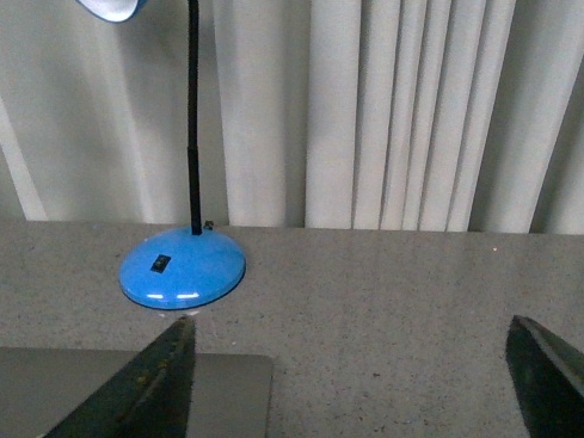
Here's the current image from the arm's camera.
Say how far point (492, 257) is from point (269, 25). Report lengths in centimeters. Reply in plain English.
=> Point (492, 257) and point (269, 25) are 37.9 centimeters apart.
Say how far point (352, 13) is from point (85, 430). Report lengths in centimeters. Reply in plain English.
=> Point (352, 13) and point (85, 430) are 48.3 centimeters apart.
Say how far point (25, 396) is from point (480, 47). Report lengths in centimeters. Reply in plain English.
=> Point (25, 396) and point (480, 47) are 54.5 centimeters apart.
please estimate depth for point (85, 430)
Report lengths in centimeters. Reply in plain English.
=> Measured from the camera, point (85, 430) is 6.7 centimeters away.
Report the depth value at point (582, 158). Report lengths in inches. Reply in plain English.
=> Point (582, 158) lies at roughly 23.0 inches from the camera.
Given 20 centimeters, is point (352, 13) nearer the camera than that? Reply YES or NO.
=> NO
